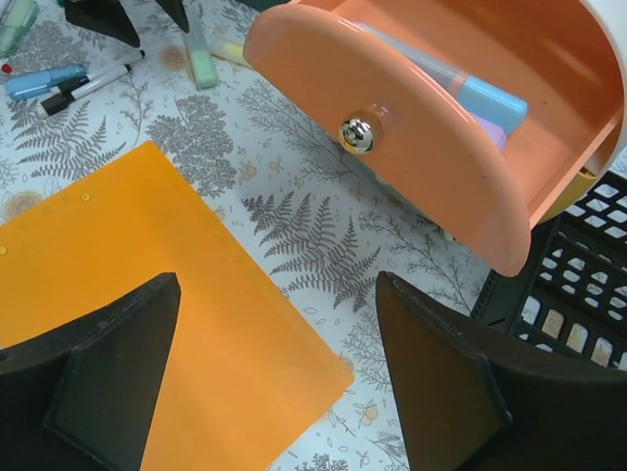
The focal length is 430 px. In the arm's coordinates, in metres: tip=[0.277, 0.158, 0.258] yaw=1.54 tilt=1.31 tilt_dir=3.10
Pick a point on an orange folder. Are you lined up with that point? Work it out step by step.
Orange folder: pixel (252, 376)
Where the gripper would land, going straight down: (265, 369)
Gap right in the picture ≈ -0.011 m
Gap up in the picture ≈ -0.006 m
Picture right, in the arm's axes = (cos(yaw), sin(yaw)) = (cos(1.54), sin(1.54)) = (0.031, 1.000)
Picture up, in the arm's axes = (-sin(yaw), cos(yaw)) = (-1.000, 0.031)
Move = gap right * picture right + gap up * picture up = -0.011 * (0.031, 1.000) + (-0.006) * (-1.000, 0.031) = (0.006, -0.011) m
Goal = tip + move = (0.277, 0.158) + (0.006, -0.011) = (0.283, 0.147) m
Distance to move = sqrt(0.006^2 + (-0.011)^2) = 0.013 m
Lined up (within 0.02 m)? 0.013 < 0.02, so yes
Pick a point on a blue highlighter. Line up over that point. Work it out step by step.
Blue highlighter: pixel (483, 99)
Where the gripper would land, going straight down: (265, 369)
Gap right in the picture ≈ 0.120 m
Gap up in the picture ≈ 0.128 m
Picture right, in the arm's axes = (cos(yaw), sin(yaw)) = (cos(1.54), sin(1.54)) = (0.031, 1.000)
Picture up, in the arm's axes = (-sin(yaw), cos(yaw)) = (-1.000, 0.031)
Move = gap right * picture right + gap up * picture up = 0.120 * (0.031, 1.000) + 0.128 * (-1.000, 0.031) = (-0.124, 0.124) m
Goal = tip + move = (0.277, 0.158) + (-0.124, 0.124) = (0.153, 0.282) m
Distance to move = sqrt((-0.124)^2 + 0.124^2) = 0.175 m
Already lined up (within 0.02 m)? 0.175 >= 0.02, so no
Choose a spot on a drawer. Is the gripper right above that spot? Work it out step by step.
Drawer: pixel (504, 23)
Where the gripper would land, going straight down: (265, 369)
Gap right in the picture ≈ 0.155 m
Gap up in the picture ≈ 0.204 m
Picture right, in the arm's axes = (cos(yaw), sin(yaw)) = (cos(1.54), sin(1.54)) = (0.031, 1.000)
Picture up, in the arm's axes = (-sin(yaw), cos(yaw)) = (-1.000, 0.031)
Move = gap right * picture right + gap up * picture up = 0.155 * (0.031, 1.000) + 0.204 * (-1.000, 0.031) = (-0.199, 0.161) m
Goal = tip + move = (0.277, 0.158) + (-0.199, 0.161) = (0.078, 0.319) m
Distance to move = sqrt((-0.199)^2 + 0.161^2) = 0.256 m
Lined up (within 0.02 m)? 0.256 >= 0.02, so no
